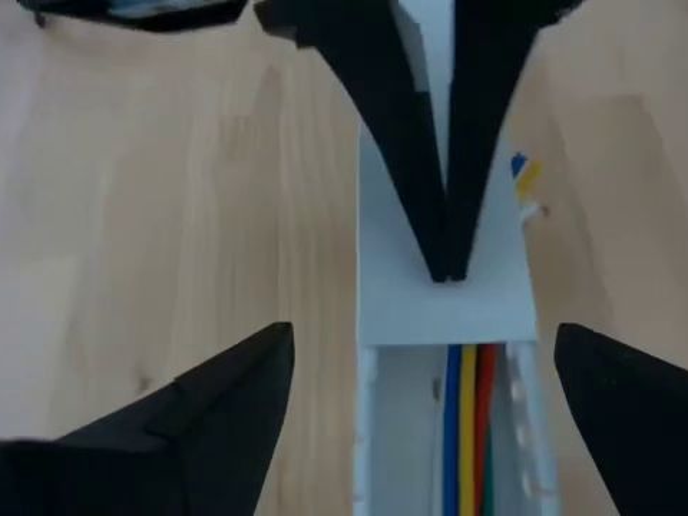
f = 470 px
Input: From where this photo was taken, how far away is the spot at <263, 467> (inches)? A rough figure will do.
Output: Its depth is about 3in.
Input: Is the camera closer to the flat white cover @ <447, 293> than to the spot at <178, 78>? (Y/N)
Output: Y.
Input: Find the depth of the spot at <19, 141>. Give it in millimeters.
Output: Close to 236mm.
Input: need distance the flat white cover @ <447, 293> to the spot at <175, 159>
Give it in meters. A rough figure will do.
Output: 0.15m
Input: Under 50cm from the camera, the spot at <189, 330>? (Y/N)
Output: Y.
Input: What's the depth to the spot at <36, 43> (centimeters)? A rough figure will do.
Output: Close to 26cm.
